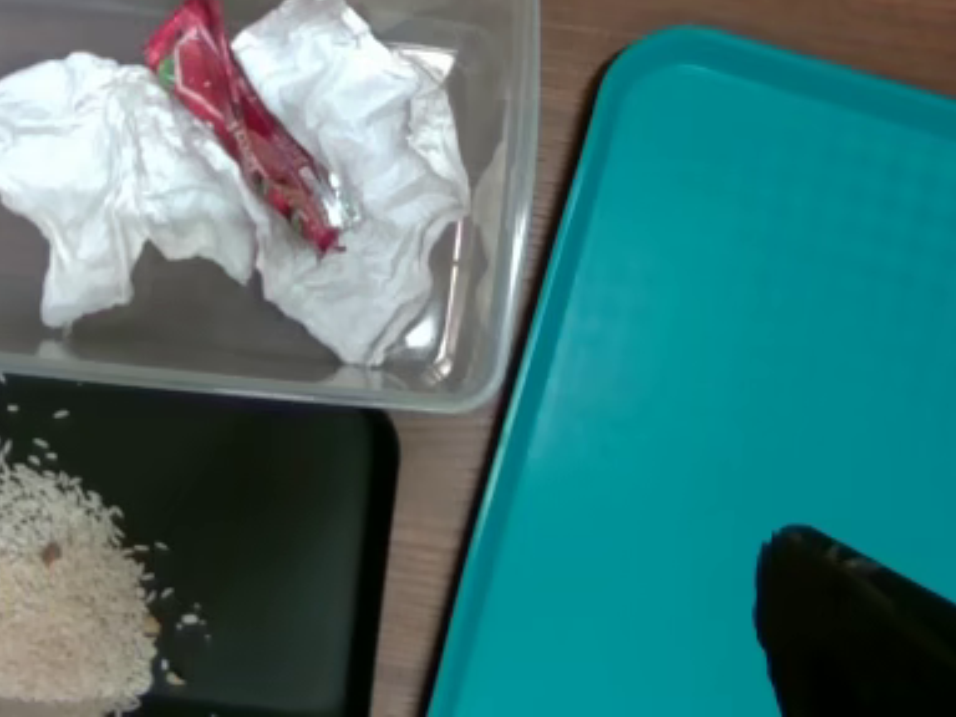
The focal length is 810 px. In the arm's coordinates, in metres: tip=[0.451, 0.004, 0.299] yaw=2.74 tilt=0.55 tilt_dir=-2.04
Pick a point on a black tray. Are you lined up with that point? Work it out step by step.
Black tray: at (250, 481)
Going straight down, the gripper lands at: (346, 411)
Error right in the image ≈ -0.045 m
Error up in the image ≈ -0.040 m
Image right, in the arm's axes = (cos(yaw), sin(yaw)) = (cos(2.74), sin(2.74)) = (-0.920, 0.391)
Image up, in the arm's axes = (-sin(yaw), cos(yaw)) = (-0.391, -0.920)
Move = error right * image right + error up * image up = -0.045 * (-0.920, 0.391) + (-0.040) * (-0.391, -0.920) = (0.057, 0.019) m
Target = tip + move = (0.451, 0.004) + (0.057, 0.019) = (0.508, 0.023) m
Distance to move = sqrt(0.057^2 + 0.019^2) = 0.060 m
Lined up (within 0.02 m)? 0.060 >= 0.02, so no
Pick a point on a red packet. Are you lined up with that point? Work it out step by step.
Red packet: at (192, 65)
Going straight down, the gripper lands at: (346, 411)
Error right in the image ≈ -0.072 m
Error up in the image ≈ 0.151 m
Image right, in the arm's axes = (cos(yaw), sin(yaw)) = (cos(2.74), sin(2.74)) = (-0.920, 0.391)
Image up, in the arm's axes = (-sin(yaw), cos(yaw)) = (-0.391, -0.920)
Move = error right * image right + error up * image up = -0.072 * (-0.920, 0.391) + 0.151 * (-0.391, -0.920) = (0.007, -0.167) m
Target = tip + move = (0.451, 0.004) + (0.007, -0.167) = (0.458, -0.163) m
Distance to move = sqrt(0.007^2 + (-0.167)^2) = 0.167 m
Lined up (within 0.02 m)? 0.167 >= 0.02, so no
